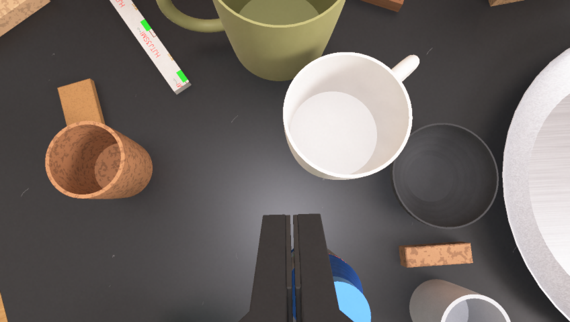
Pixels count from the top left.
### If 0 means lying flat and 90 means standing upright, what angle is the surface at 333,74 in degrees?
86

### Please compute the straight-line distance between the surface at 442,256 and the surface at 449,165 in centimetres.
7.6

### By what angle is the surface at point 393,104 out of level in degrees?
87

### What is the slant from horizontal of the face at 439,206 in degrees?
31

